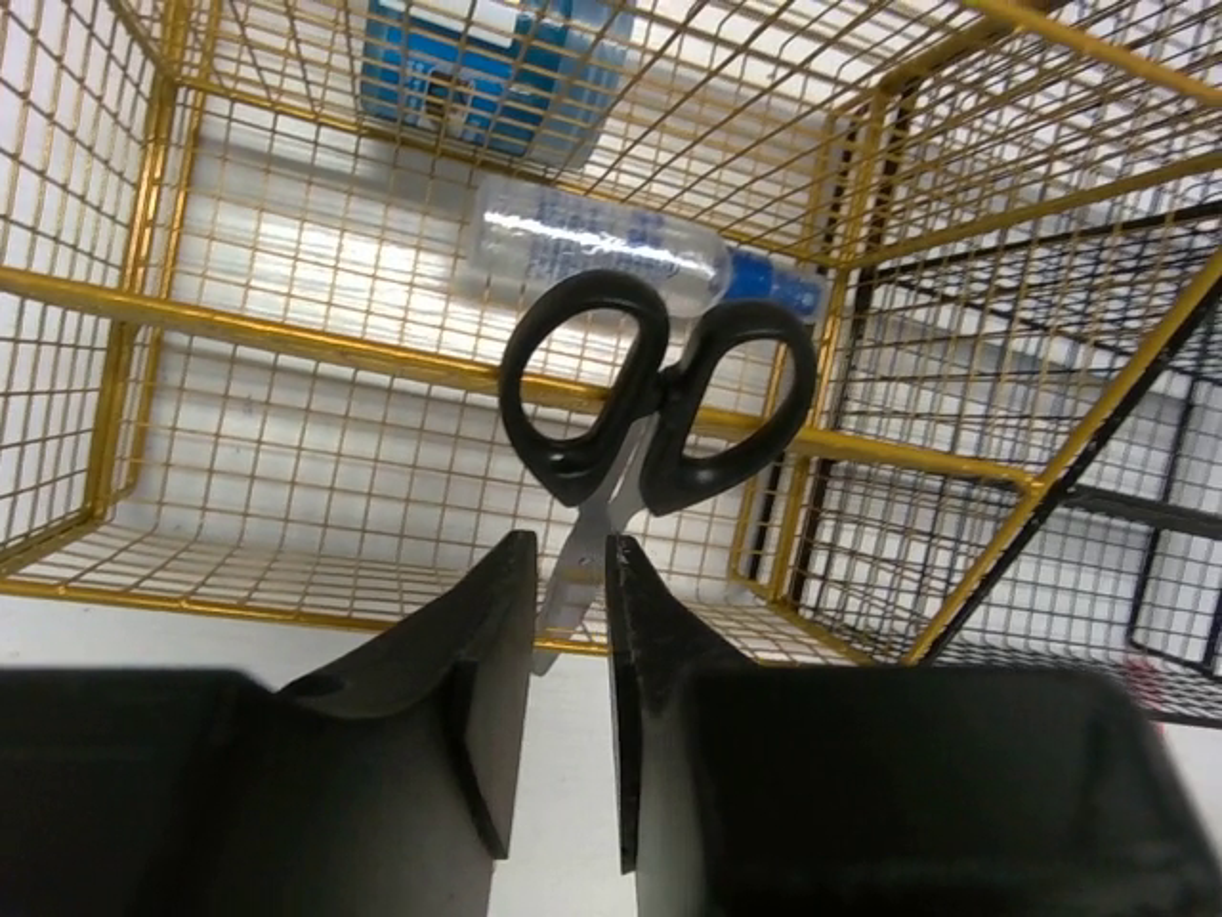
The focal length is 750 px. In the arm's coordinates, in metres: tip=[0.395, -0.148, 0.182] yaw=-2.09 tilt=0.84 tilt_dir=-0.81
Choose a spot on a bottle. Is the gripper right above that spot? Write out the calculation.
Bottle: at (541, 234)
Going straight down, the gripper lands at: (464, 469)
Gap right in the picture ≈ 0.021 m
Gap up in the picture ≈ 0.087 m
Picture right, in the arm's axes = (cos(yaw), sin(yaw)) = (cos(-2.09), sin(-2.09)) = (-0.496, -0.868)
Picture up, in the arm's axes = (-sin(yaw), cos(yaw)) = (0.868, -0.496)
Move = gap right × picture right + gap up × picture up = 0.021 × (-0.496, -0.868) + 0.087 × (0.868, -0.496) = (0.065, -0.061) m
Target = tip + move = (0.395, -0.148) + (0.065, -0.061) = (0.460, -0.209) m
Distance to move = √(0.065² + (-0.061)²) = 0.089 m
Lined up (within 0.02 m)? 0.089 ≥ 0.02, so no
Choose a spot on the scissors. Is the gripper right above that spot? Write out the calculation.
Scissors: at (625, 467)
Going straight down, the gripper lands at: (464, 469)
Gap right in the picture ≈ 0.019 m
Gap up in the picture ≈ 0.015 m
Picture right, in the arm's axes = (cos(yaw), sin(yaw)) = (cos(-2.09), sin(-2.09)) = (-0.496, -0.868)
Picture up, in the arm's axes = (-sin(yaw), cos(yaw)) = (0.868, -0.496)
Move = gap right × picture right + gap up × picture up = 0.019 × (-0.496, -0.868) + 0.015 × (0.868, -0.496) = (0.004, -0.024) m
Target = tip + move = (0.395, -0.148) + (0.004, -0.024) = (0.399, -0.172) m
Distance to move = √(0.004² + (-0.024)²) = 0.024 m
Lined up (within 0.02 m)? 0.024 ≥ 0.02, so no
